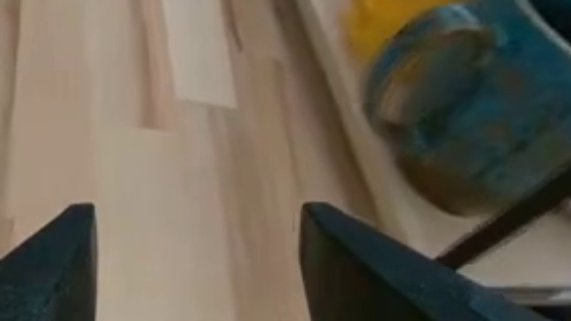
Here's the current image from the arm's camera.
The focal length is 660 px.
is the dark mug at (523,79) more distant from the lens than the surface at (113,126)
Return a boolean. False
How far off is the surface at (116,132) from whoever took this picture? I'd say 34.6 cm.
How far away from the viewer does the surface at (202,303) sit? It's about 31.3 cm away.
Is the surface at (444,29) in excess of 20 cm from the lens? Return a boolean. True
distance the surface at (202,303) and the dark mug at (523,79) I get 16.9 cm.
